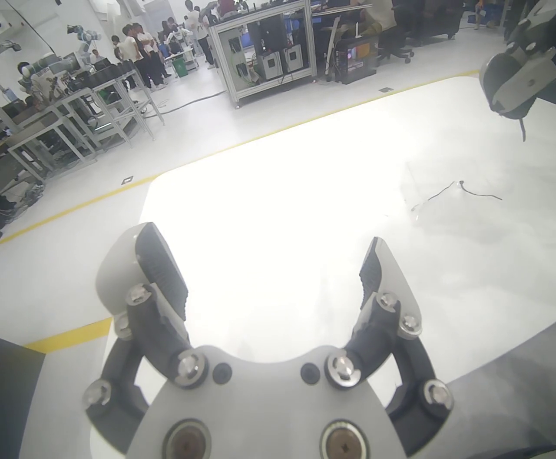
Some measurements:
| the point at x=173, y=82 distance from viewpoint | 5.368 m |
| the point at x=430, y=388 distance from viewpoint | 0.063 m |
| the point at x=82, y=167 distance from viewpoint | 3.082 m |
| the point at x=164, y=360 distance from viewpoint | 0.062 m |
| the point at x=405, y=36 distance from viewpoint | 2.822 m |
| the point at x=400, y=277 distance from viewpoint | 0.093 m |
